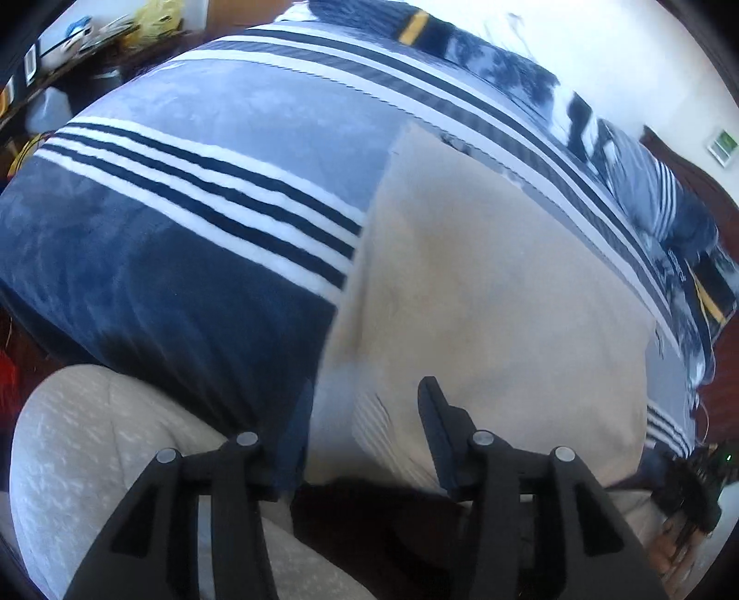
Please tell me whether the spot at (184,384) or the spot at (460,171) is farther from the camera.
The spot at (460,171).
What's the depth to the spot at (231,310)?
Approximately 15.2 cm.
Tell me the distance from the viewpoint to the spot at (527,174).
Approximately 36.7 cm.
